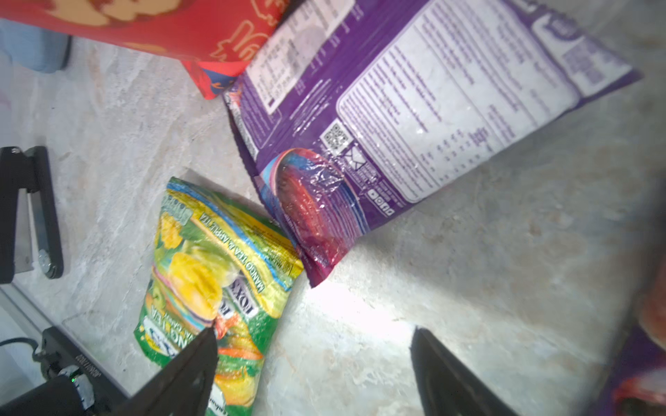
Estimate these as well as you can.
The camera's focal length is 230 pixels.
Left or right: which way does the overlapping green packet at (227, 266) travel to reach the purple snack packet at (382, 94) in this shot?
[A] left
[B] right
[B] right

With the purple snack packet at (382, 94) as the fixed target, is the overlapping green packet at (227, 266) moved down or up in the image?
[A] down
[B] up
[B] up

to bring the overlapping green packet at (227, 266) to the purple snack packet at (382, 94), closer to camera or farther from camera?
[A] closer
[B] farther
[A] closer

